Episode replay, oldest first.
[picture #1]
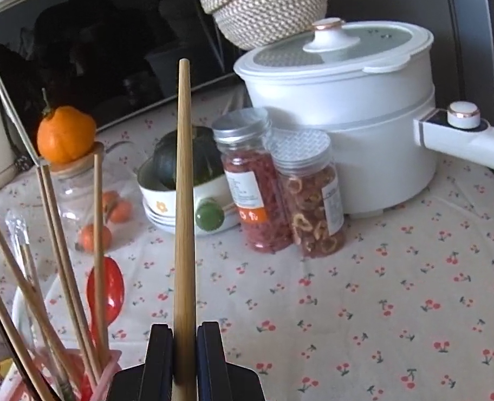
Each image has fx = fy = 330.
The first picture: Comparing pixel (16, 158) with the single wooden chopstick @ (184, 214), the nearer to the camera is the single wooden chopstick @ (184, 214).
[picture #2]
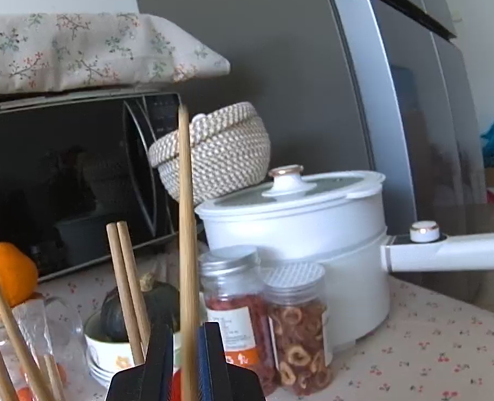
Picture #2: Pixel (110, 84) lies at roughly 58.0 centimetres from the camera.
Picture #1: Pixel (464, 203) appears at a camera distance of 41.9 centimetres.
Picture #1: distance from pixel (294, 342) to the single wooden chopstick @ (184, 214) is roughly 21.7 centimetres
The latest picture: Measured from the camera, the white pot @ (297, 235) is 39.0 centimetres away.
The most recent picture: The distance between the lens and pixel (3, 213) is 46.0 centimetres.
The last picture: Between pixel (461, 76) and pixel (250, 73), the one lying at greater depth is pixel (461, 76).
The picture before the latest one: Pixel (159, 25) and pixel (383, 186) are 41.7 centimetres apart.
